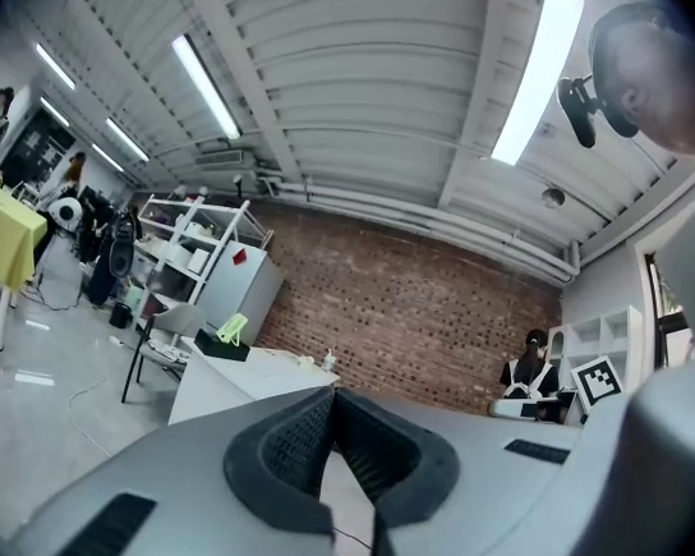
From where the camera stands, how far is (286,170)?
7.732ft

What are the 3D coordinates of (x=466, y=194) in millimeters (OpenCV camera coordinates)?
(1328, -934, 1920)

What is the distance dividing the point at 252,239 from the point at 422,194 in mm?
2336

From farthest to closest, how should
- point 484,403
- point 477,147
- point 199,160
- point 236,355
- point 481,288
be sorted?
point 199,160, point 481,288, point 484,403, point 477,147, point 236,355

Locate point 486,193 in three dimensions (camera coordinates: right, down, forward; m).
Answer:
(1.485, -0.918, 1.782)

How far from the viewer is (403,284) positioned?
2.134m

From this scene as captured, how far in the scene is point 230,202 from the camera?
2020 millimetres

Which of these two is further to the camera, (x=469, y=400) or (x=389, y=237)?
(x=389, y=237)

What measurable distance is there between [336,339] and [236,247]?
1.419 metres

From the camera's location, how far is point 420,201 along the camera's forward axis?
2.323m

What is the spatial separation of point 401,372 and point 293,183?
2.749 meters

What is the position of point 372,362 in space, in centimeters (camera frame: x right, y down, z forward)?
(26.2, 85.5, 185.3)

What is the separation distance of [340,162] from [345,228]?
827 mm

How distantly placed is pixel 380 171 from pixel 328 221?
2.961ft

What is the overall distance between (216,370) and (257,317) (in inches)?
52.12

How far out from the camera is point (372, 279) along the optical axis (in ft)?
7.198

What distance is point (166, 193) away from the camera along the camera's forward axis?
4017 mm

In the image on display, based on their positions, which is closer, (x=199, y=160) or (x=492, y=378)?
(x=492, y=378)

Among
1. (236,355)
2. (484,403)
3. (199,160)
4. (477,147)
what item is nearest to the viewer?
(236,355)

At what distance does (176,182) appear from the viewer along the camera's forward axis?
3725 millimetres

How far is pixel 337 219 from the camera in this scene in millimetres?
2563

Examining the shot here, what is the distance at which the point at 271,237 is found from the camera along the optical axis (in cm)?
257.5

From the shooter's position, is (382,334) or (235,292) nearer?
(235,292)
